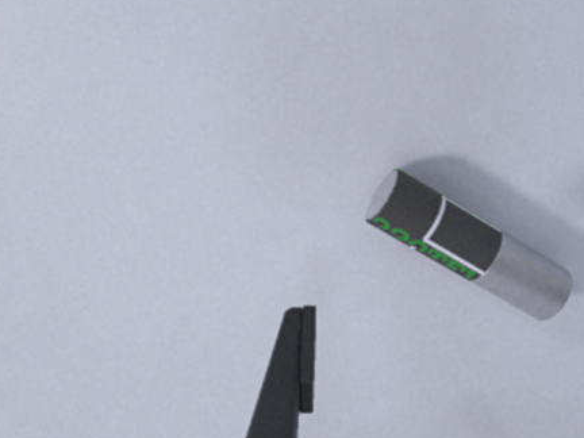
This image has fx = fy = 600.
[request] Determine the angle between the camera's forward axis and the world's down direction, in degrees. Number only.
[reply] 33
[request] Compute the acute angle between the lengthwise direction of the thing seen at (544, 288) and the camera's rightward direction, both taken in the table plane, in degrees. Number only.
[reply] 29
